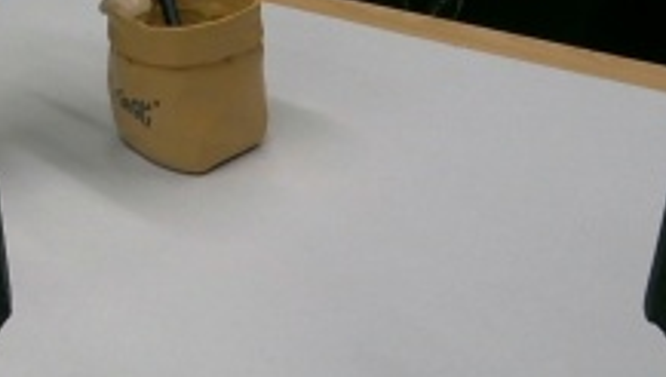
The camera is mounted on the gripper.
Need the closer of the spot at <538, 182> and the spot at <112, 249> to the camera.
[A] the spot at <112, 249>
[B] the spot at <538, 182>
[A]
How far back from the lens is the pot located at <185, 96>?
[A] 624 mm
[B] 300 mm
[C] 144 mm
[B]
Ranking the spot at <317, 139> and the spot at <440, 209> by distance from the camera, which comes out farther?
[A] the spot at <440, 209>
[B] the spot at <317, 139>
[B]
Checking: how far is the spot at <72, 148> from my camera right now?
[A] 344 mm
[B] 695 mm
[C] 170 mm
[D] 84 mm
[A]
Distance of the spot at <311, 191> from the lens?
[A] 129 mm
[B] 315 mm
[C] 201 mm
[B]
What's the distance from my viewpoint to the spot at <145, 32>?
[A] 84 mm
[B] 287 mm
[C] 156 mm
[B]
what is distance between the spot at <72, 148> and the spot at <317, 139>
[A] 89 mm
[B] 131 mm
[B]
